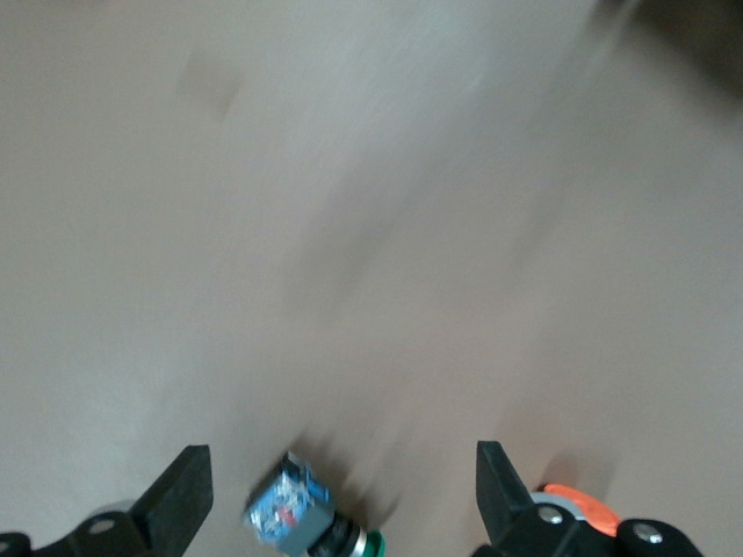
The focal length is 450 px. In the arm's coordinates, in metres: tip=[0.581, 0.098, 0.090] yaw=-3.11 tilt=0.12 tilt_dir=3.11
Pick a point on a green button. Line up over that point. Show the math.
Green button: pixel (303, 518)
Where the gripper would land: (337, 375)
Error right in the image ≈ -0.020 m
Error up in the image ≈ -0.067 m
Image right, in the arm's axes = (cos(yaw), sin(yaw)) = (cos(-3.11), sin(-3.11)) = (-1.000, -0.032)
Image up, in the arm's axes = (-sin(yaw), cos(yaw)) = (0.032, -1.000)
Move = error right * image right + error up * image up = -0.020 * (-1.000, -0.032) + (-0.067) * (0.032, -1.000) = (0.018, 0.068) m
Goal = tip + move = (0.581, 0.098) + (0.018, 0.068) = (0.599, 0.166) m
Distance to move = sqrt(0.018^2 + 0.068^2) = 0.070 m
Lined up before the move (within 0.02 m)? 0.070 >= 0.02, so no
